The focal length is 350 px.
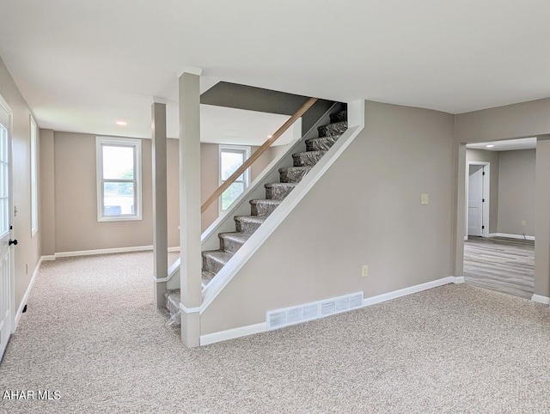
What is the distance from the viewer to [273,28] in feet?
6.77

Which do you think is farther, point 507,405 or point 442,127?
point 442,127

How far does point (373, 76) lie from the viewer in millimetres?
2957

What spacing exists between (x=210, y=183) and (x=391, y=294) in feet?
15.8

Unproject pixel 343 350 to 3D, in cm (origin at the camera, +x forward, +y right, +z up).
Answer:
(281, 55, -115)

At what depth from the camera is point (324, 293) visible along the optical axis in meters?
3.61

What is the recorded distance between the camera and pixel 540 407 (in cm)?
206

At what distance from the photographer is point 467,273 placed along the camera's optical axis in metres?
5.29

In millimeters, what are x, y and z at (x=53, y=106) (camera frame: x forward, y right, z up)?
(4230, -2670, 1208)

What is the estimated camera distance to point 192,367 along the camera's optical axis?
2.54m

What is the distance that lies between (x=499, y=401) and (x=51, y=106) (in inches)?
203

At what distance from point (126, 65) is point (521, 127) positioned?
4.06 m

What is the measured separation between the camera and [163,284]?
12.5ft

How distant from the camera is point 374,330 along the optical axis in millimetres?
3203

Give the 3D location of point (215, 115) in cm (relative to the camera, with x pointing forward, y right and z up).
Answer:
(468, -80, 122)

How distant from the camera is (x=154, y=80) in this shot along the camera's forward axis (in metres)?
3.09

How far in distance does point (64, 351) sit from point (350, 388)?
7.23 feet

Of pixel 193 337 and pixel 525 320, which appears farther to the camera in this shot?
pixel 525 320

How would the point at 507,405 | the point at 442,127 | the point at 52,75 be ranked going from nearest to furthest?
the point at 507,405 < the point at 52,75 < the point at 442,127

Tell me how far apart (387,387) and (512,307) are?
2380 mm

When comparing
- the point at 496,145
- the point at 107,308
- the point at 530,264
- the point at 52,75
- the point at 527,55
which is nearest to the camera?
the point at 527,55

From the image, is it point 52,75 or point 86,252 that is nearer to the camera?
point 52,75

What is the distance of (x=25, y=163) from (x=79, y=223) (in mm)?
2722
